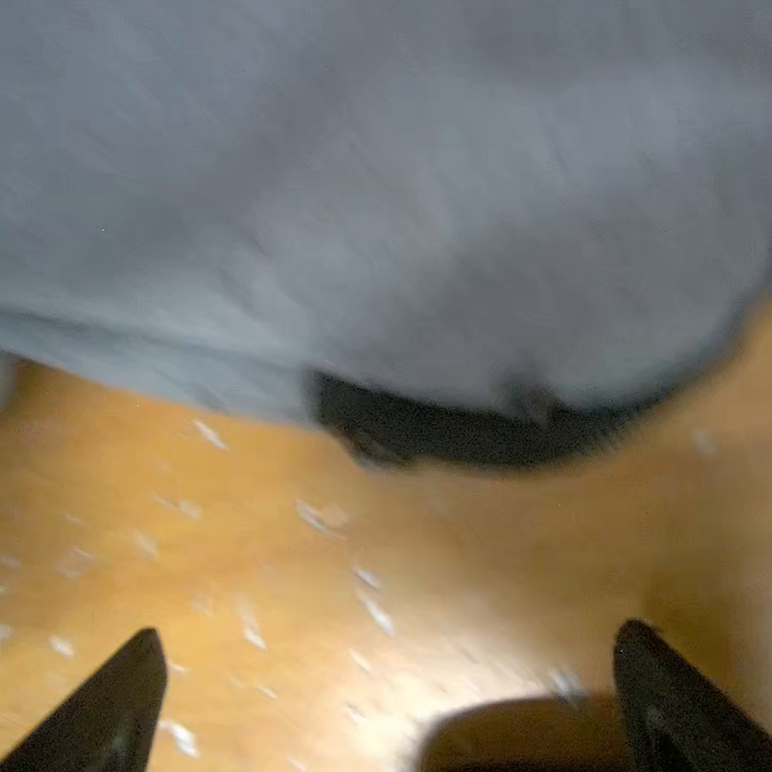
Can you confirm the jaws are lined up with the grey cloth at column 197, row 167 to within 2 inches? no
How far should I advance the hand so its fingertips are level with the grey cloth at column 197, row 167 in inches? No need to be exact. about 3 inches
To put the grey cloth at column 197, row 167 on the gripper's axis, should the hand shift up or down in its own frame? up
